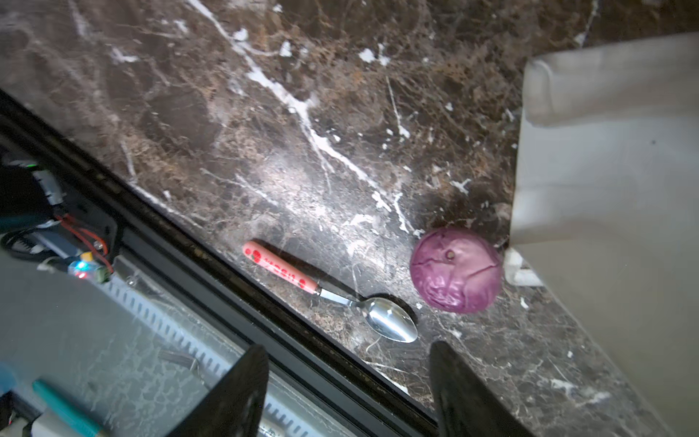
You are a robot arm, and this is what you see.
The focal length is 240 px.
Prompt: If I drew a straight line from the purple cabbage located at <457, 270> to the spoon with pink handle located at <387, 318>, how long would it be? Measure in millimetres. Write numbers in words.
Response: eighty-six millimetres

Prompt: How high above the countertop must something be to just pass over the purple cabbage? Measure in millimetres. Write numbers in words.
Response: forty-eight millimetres

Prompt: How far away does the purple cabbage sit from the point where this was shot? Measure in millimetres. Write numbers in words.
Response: one hundred fifty-five millimetres

